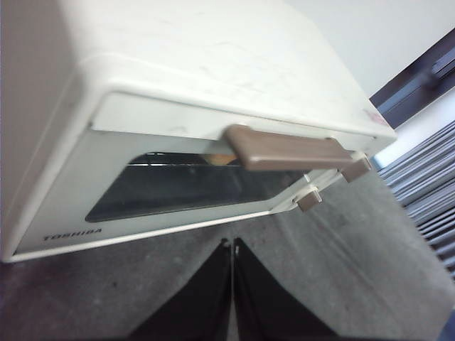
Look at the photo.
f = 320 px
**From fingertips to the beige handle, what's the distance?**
About 0.073 m.

